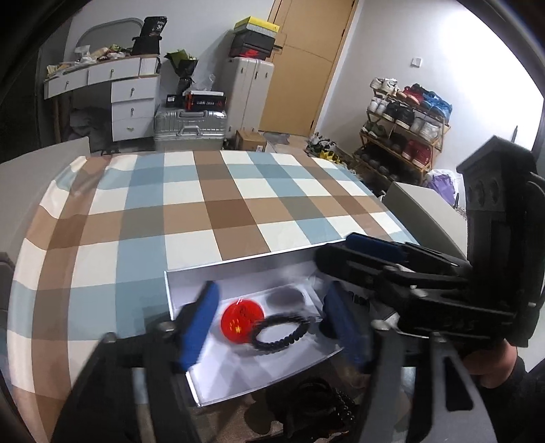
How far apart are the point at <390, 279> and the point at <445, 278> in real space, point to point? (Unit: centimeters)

3.9 centimeters

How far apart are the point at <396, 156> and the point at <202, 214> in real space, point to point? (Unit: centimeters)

149.3 centimeters

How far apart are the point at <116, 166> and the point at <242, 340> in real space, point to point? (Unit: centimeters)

38.3 centimeters

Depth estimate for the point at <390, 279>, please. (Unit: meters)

0.095 meters

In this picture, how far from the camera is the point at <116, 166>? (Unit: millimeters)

307 millimeters

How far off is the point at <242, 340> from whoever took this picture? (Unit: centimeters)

16.0 centimeters

